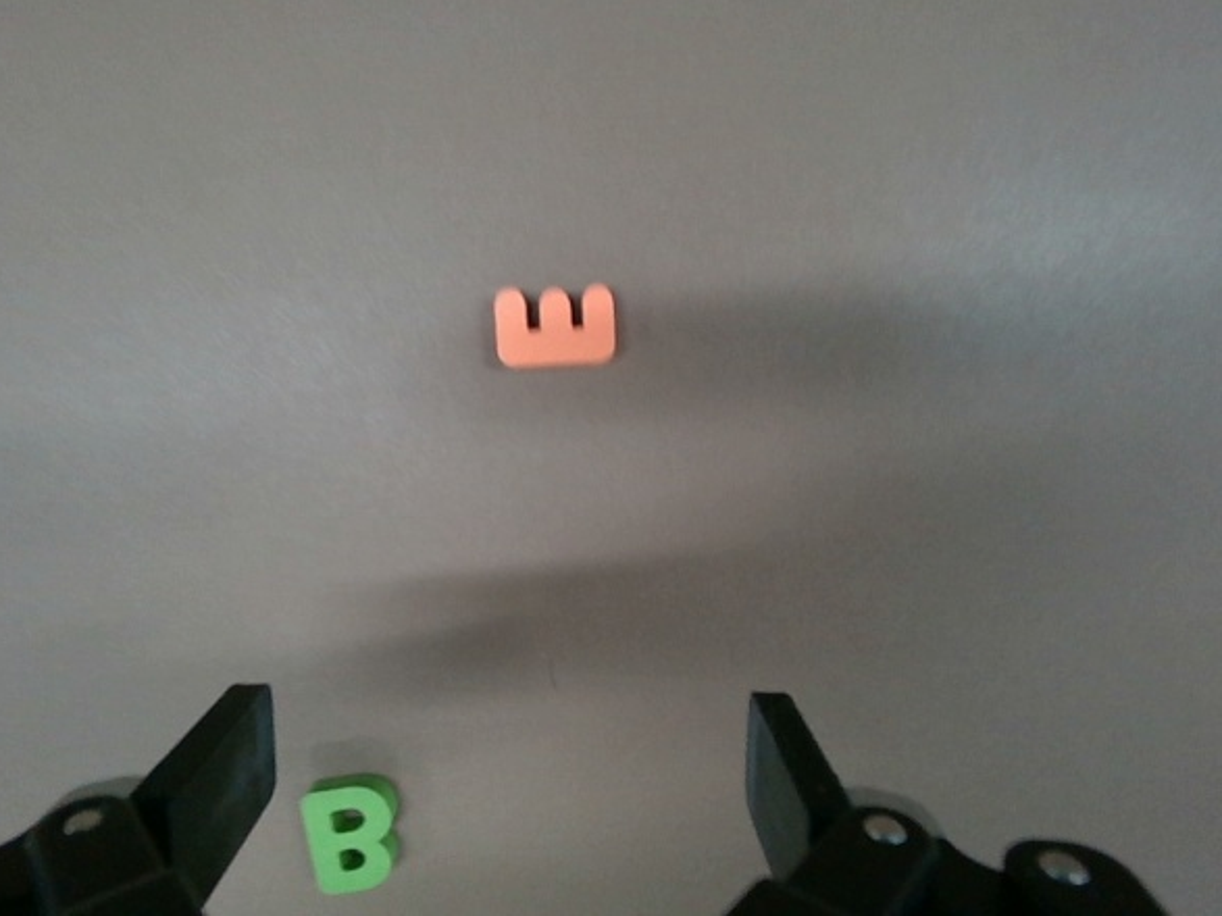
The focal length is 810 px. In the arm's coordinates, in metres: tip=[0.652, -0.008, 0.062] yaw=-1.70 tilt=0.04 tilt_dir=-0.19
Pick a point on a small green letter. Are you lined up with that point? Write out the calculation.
Small green letter: pixel (350, 812)
Where the gripper would land: (526, 631)
Error right in the image ≈ -0.052 m
Error up in the image ≈ -0.054 m
Image right, in the arm's axes = (cos(yaw), sin(yaw)) = (cos(-1.70), sin(-1.70)) = (-0.129, -0.992)
Image up, in the arm's axes = (-sin(yaw), cos(yaw)) = (0.992, -0.129)
Move = error right × image right + error up × image up = -0.052 × (-0.129, -0.992) + (-0.054) × (0.992, -0.129) = (-0.047, 0.059) m
New position = tip + move = (0.652, -0.008) + (-0.047, 0.059) = (0.605, 0.051) m
Distance to move = √((-0.047)² + 0.059²) = 0.075 m
Lined up (within 0.02 m)? 0.075 ≥ 0.02, so no
